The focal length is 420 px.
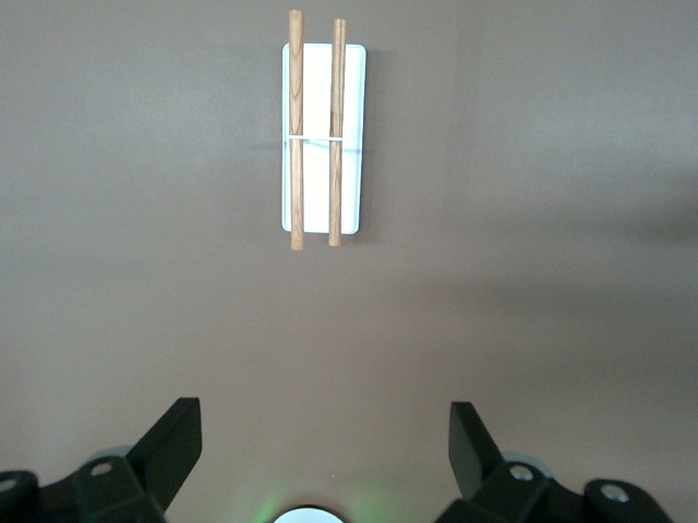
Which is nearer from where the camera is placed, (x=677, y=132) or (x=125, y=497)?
(x=125, y=497)

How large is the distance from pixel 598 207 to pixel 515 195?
112 mm

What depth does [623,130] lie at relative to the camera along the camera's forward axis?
21.13 inches

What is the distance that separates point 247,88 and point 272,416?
0.47 meters

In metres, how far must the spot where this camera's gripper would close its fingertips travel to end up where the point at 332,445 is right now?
0.54

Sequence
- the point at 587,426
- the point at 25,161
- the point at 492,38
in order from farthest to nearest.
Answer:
the point at 587,426, the point at 25,161, the point at 492,38

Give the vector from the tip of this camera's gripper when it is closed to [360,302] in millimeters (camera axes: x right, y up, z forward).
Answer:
(22, 11, 439)

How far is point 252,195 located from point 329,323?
20.9 centimetres

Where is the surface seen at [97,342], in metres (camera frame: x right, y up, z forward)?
(-0.384, -0.115, 0.632)

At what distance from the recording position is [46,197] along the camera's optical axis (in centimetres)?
58.5

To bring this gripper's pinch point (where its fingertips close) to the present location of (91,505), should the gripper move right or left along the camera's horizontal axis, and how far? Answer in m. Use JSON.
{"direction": "left", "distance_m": 0.047}

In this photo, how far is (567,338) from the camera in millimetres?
602

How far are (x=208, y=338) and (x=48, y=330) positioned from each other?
0.24 m

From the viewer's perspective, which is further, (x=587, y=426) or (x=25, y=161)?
(x=587, y=426)

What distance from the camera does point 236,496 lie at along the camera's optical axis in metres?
0.69

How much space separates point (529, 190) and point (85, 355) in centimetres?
68.8

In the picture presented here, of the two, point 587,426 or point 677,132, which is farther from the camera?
point 587,426

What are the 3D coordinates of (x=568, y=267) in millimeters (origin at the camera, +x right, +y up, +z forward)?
(298, -2, 580)

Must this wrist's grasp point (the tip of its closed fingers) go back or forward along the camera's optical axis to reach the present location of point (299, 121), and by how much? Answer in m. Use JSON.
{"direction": "forward", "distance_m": 0.274}

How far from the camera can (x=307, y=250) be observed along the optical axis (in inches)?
23.21

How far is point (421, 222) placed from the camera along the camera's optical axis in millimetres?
574

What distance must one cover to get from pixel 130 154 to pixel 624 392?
30.71 inches

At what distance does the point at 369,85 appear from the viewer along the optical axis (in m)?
0.54

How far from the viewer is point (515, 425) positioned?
63.7 centimetres

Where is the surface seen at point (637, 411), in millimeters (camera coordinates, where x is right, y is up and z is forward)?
(424, -216, 623)

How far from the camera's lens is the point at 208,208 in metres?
0.58

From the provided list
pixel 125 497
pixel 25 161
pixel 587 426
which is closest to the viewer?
pixel 125 497
